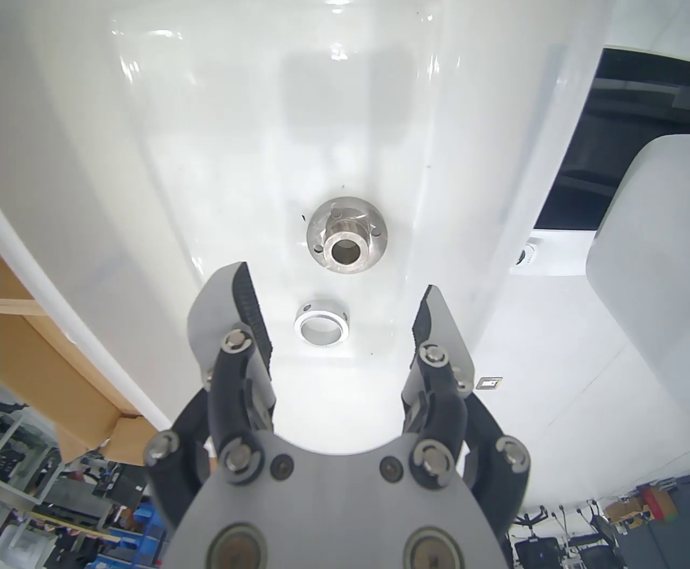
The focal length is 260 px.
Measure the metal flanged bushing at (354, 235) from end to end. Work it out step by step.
Physical size ≈ 5.5 cm
Edge pixels: (306, 235), (387, 235)
Apparent size = 387 - 306 = 81 px
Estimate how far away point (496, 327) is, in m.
1.195
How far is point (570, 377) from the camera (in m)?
1.464
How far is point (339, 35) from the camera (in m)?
0.120
